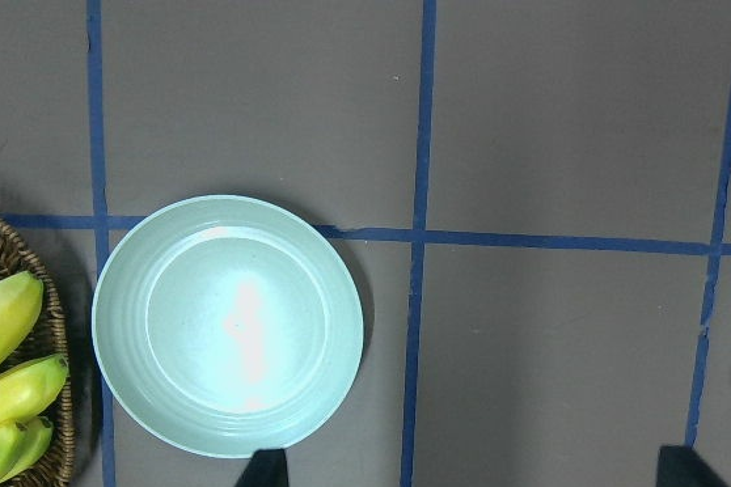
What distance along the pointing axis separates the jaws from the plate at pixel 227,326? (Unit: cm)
For the fingertips to be even with the plate at pixel 227,326, the arm must advance 30.3 cm.
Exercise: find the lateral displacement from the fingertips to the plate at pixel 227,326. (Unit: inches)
To line the gripper up with the plate at pixel 227,326, it needs to move 6.7 in to the left.
